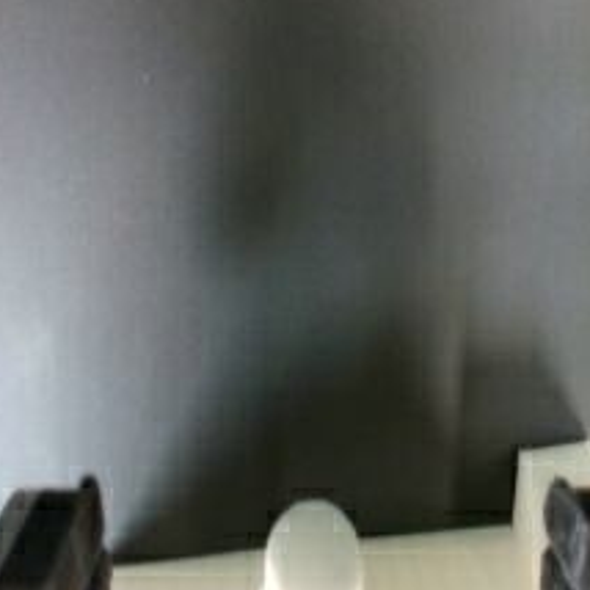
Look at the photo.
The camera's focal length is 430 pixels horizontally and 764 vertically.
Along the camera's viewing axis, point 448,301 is 11.0 centimetres out.
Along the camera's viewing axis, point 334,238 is 10.5 centimetres out.
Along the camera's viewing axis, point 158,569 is 12.4 centimetres out.
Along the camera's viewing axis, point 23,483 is 11.7 centimetres out.
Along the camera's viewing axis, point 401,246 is 10.6 centimetres out.
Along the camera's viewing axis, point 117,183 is 9.9 centimetres out.
